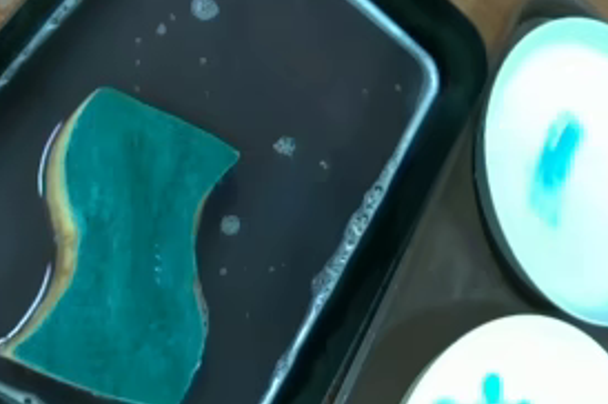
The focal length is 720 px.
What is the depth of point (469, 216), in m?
0.398
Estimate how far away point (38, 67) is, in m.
0.294
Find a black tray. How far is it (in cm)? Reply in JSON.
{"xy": [333, 56], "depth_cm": 36.1}
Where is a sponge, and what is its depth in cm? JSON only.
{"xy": [112, 336], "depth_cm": 27.0}
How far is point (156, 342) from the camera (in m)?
0.279
